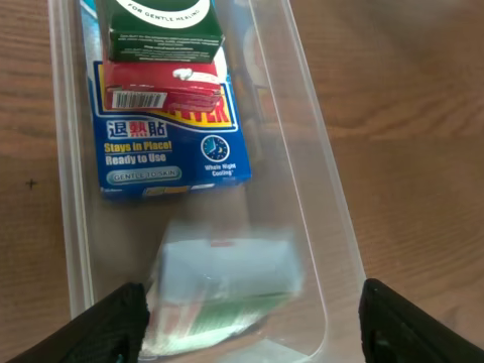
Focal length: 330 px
Input: Quick check: is the red box near (147,86) more than 30cm away from the fingertips on the gripper, as the crow flies?
Output: No
Input: Relative position in the image: is the container near (290,201) right or left of the red box near (147,86)?
Output: Right
Input: To reach the red box near (147,86), which is stationary, would the container near (290,201) move closer to the camera or farther from the camera?
Output: Closer
Input: With respect to the picture, does the red box near (147,86) head down or up to reach the container near (290,201)?
Output: Down
